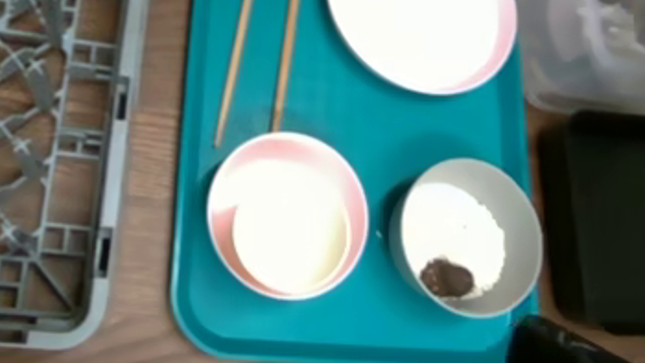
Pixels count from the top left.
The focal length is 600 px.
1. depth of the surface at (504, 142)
567 millimetres
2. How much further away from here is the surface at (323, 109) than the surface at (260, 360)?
68 millimetres
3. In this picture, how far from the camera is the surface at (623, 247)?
589 millimetres
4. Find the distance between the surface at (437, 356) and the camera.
503 millimetres
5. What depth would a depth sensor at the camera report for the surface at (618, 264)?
583 millimetres
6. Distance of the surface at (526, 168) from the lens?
557 millimetres
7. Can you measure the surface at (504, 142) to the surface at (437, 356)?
197 millimetres
